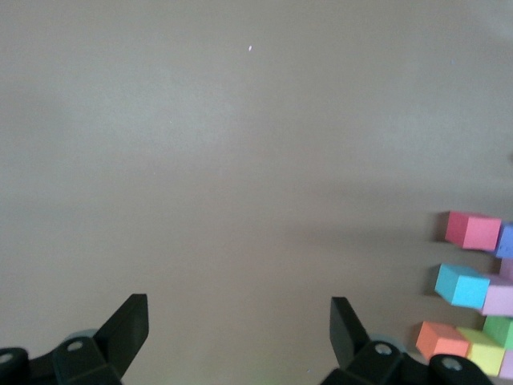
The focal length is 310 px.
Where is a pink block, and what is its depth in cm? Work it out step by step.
Location: (470, 230)
Endpoints: (469, 248), (476, 214)
Size in pixels = √((476 − 469)² + (248 − 214)²) = 35 px
Actual size ≈ 6.5 cm
Depth = focal length × actual size / size in pixels = 310 × 6.5 / 35 = 57.6 cm
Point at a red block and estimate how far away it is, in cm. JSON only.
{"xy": [438, 338], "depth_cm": 60.7}
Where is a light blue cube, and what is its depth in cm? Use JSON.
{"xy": [462, 286], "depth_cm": 58.4}
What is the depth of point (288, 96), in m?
0.596
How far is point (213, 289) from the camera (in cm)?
66.2
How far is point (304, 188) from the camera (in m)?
0.622
